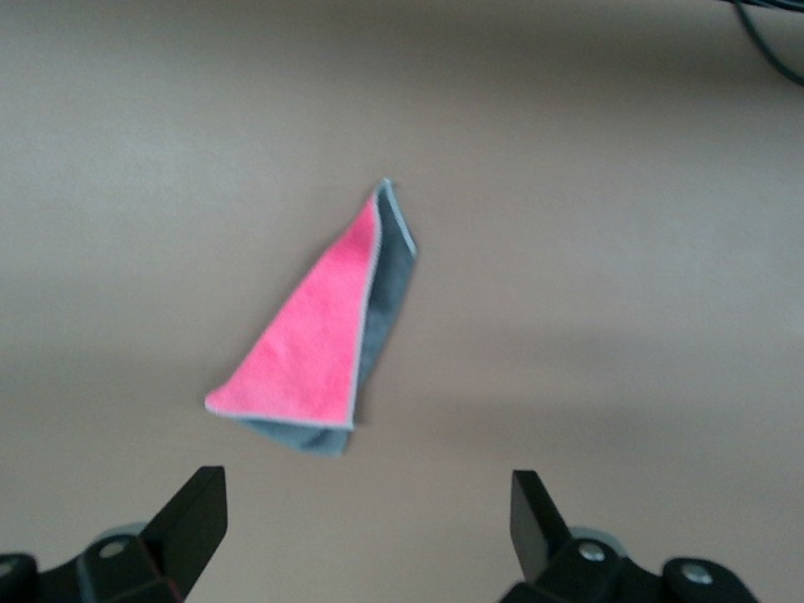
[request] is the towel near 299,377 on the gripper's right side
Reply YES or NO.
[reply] NO
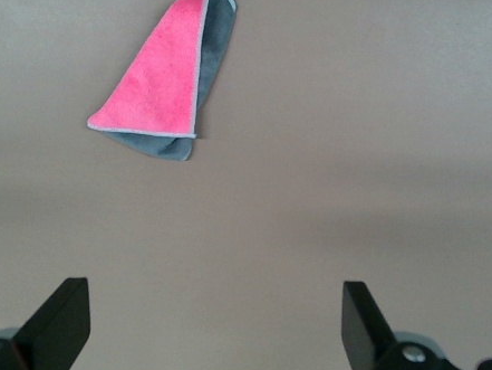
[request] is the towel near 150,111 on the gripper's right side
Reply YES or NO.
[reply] NO
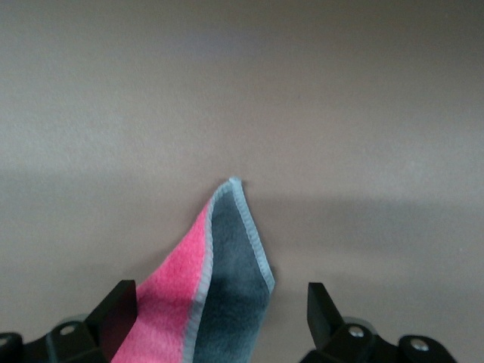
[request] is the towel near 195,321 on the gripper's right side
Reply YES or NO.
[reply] NO
